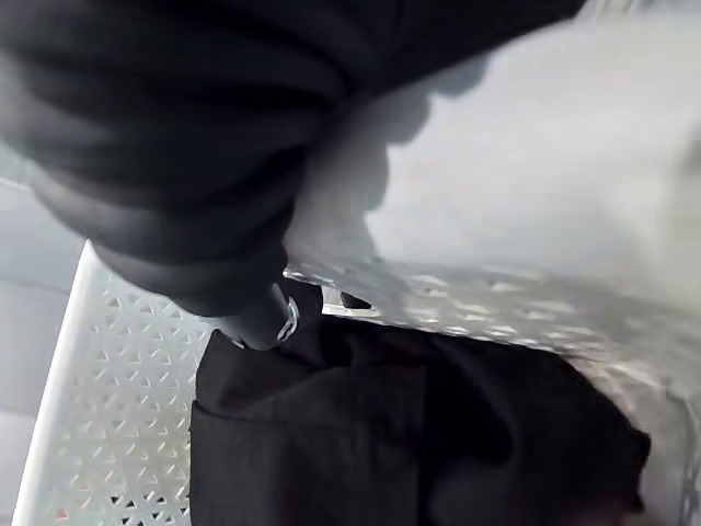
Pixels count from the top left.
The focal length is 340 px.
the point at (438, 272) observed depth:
8.7 cm
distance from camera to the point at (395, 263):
9.1 cm
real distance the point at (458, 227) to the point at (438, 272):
1.7 cm
